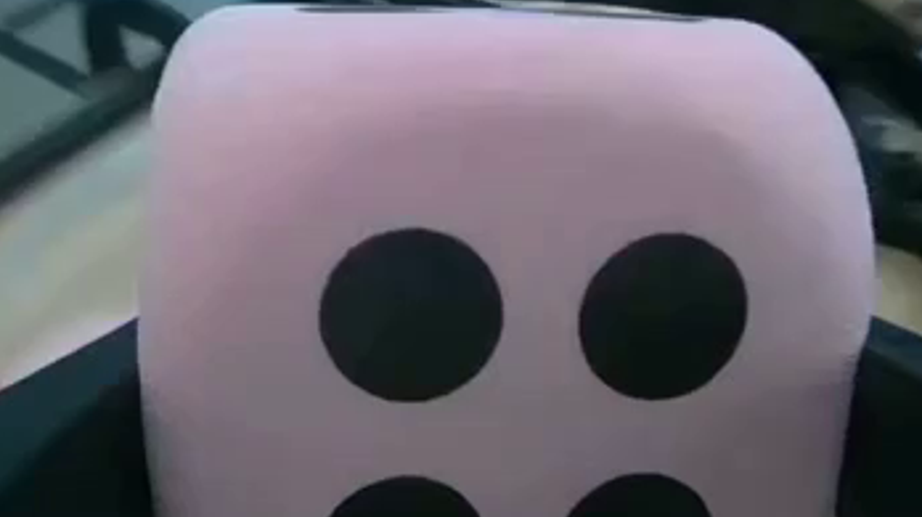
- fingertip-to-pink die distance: 3.1 cm
